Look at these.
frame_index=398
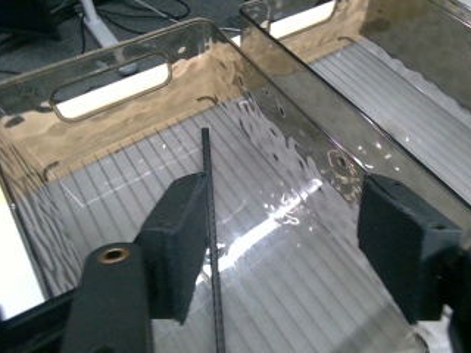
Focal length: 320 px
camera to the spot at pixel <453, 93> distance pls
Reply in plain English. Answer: The camera is 285 millimeters from the spot at pixel <453, 93>.
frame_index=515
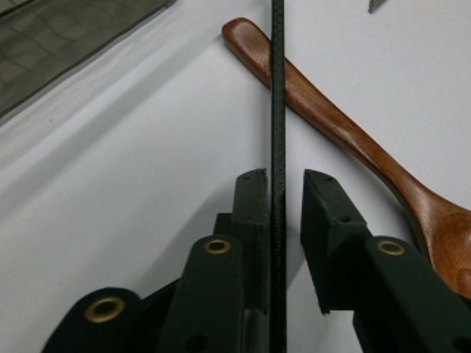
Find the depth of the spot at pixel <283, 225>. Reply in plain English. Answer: It's roughly 94 millimeters from the lens.
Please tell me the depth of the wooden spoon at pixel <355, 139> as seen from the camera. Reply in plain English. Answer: That's 122 millimeters.
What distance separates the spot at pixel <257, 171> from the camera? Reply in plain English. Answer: Estimated at 98 millimeters.
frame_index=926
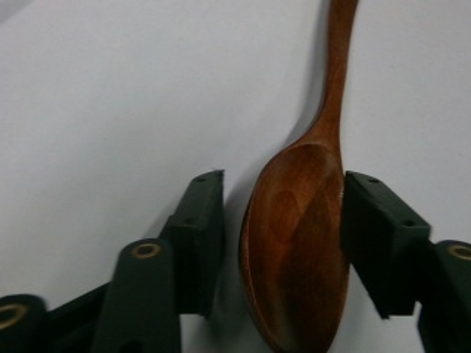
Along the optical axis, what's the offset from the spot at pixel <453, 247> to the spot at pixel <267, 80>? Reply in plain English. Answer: Roughly 77 millimeters farther from the camera.
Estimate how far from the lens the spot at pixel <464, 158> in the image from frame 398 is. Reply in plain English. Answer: 260 millimeters, roughly.
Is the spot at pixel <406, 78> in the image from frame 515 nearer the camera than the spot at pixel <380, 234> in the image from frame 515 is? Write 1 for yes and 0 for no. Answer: 0
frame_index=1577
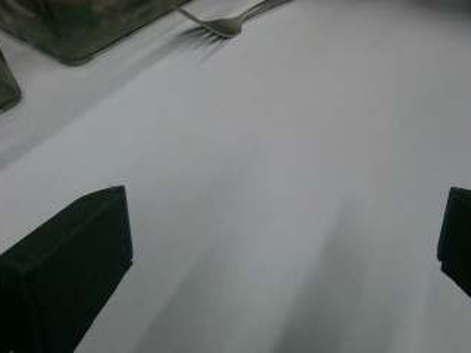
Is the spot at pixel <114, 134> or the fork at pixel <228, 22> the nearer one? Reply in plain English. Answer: It's the spot at pixel <114, 134>.
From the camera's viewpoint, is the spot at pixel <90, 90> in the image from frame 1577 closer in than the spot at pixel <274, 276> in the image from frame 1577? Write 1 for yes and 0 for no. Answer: 0
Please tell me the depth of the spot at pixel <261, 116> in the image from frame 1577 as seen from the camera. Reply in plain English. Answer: It's about 190 millimeters away.
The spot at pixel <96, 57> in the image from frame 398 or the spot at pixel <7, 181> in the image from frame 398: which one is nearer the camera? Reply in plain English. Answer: I'd say the spot at pixel <7, 181> in the image from frame 398.
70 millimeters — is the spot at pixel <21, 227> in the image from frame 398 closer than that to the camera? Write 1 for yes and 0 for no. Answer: 0
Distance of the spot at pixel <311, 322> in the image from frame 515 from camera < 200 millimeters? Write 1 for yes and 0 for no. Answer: 1
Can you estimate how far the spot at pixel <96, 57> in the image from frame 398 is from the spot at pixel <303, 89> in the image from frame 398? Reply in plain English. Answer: It comes to 136 millimeters.
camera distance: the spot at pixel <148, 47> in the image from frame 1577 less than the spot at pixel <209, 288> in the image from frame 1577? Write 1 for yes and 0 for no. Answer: 0
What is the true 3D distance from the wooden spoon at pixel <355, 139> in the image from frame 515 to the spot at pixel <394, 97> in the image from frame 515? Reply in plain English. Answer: They're about 42 millimeters apart.
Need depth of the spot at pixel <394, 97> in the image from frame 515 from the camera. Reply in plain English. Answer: Its depth is about 145 millimeters.
